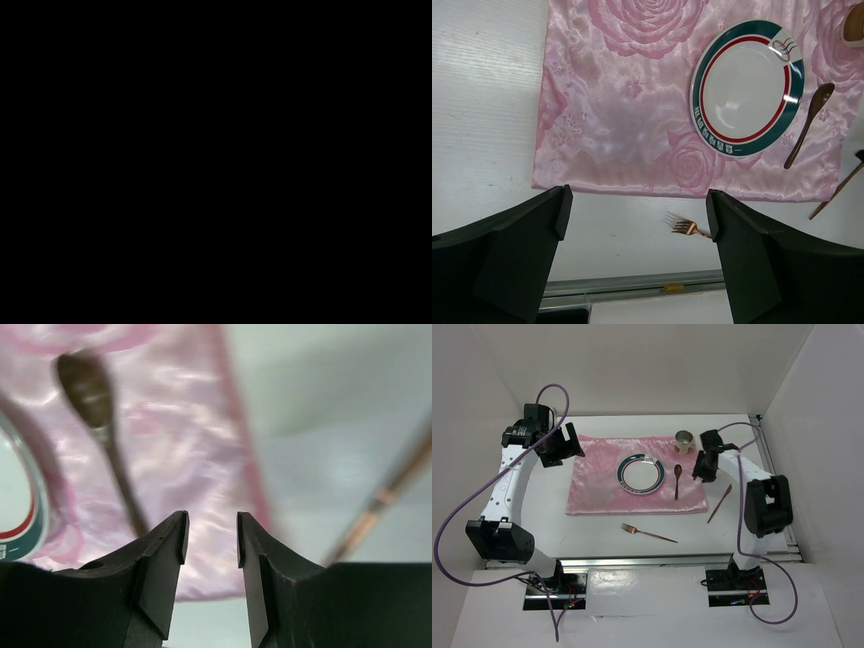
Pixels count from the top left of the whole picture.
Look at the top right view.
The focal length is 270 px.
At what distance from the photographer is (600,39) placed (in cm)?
32.1

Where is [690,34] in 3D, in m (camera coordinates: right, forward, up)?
(0.057, 0.352, 0.174)

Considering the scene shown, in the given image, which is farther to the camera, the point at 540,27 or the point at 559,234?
the point at 540,27

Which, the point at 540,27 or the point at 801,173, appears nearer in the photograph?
the point at 540,27

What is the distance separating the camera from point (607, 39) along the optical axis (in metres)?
0.323

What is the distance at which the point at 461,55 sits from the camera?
28.6 cm

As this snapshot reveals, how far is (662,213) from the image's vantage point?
439 mm

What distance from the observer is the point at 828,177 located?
0.516 metres

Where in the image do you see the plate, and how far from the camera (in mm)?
(747, 88), 406 mm

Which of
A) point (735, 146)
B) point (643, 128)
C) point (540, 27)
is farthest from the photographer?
point (735, 146)

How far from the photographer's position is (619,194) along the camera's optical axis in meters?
0.399

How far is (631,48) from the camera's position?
0.336m

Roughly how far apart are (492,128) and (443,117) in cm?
5.0

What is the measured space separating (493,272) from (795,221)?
59.3 centimetres

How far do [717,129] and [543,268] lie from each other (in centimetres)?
34.8

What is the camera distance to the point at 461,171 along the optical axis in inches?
12.75

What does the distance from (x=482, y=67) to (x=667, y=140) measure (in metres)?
0.249

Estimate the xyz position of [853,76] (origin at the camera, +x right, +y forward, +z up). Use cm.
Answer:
(36.5, 46.6, 15.6)
